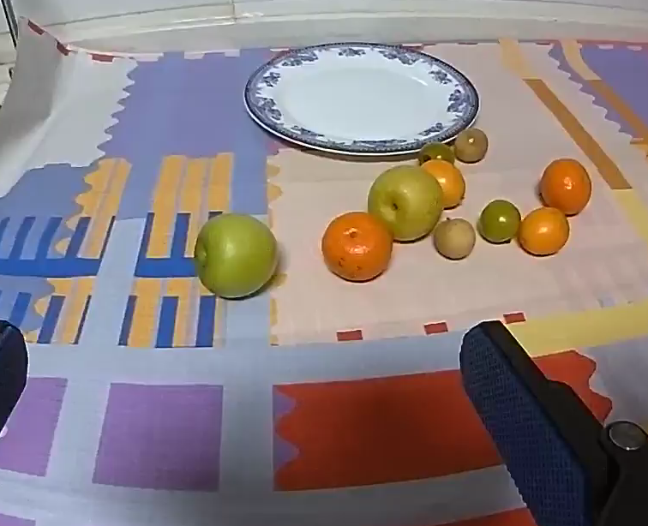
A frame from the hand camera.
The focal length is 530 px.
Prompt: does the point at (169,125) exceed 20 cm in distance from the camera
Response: yes

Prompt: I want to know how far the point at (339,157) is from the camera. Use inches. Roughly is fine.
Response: around 16 in

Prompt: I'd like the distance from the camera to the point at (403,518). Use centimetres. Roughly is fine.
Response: around 22 cm

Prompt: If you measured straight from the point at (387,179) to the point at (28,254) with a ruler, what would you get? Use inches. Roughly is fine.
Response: around 10 in

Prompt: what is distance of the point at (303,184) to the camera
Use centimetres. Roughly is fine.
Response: around 39 cm

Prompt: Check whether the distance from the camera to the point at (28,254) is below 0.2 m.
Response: no

